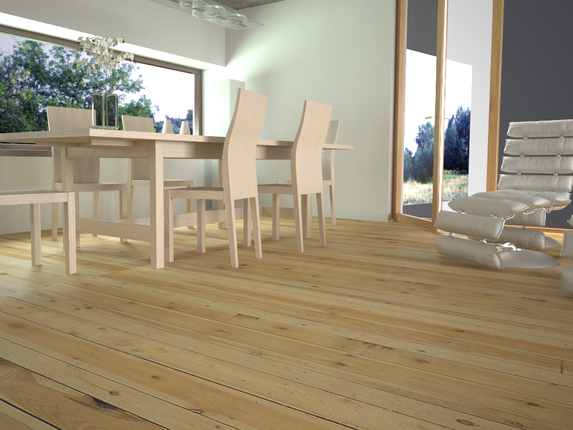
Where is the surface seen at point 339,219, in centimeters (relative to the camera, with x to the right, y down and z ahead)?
(57, 4, 553)

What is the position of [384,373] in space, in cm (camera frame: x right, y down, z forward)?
(28, 46, 149)

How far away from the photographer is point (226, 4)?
5941mm

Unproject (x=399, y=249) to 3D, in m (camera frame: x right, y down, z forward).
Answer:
(0.80, 0.24, 3.63)

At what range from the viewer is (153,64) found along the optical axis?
588cm

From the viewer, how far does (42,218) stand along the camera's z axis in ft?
14.6

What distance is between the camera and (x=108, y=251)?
3417 millimetres

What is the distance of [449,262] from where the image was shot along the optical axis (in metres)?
3.14

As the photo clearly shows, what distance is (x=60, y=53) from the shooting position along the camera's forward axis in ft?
16.2

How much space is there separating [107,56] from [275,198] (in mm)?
1602

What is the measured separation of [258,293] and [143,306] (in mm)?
516

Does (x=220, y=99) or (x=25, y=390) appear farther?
(x=220, y=99)

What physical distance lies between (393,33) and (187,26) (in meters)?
2.30

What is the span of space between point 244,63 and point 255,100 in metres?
3.37

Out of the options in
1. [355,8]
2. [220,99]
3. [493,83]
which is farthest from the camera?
[220,99]

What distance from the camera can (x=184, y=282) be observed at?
8.44ft

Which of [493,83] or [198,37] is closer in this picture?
[493,83]

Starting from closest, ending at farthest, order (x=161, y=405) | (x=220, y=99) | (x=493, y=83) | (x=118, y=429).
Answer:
1. (x=118, y=429)
2. (x=161, y=405)
3. (x=493, y=83)
4. (x=220, y=99)

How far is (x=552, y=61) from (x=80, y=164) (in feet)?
13.4

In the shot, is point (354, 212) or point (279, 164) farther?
point (279, 164)

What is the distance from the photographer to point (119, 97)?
18.2ft

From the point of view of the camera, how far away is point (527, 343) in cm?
175

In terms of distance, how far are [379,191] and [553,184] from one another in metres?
1.71
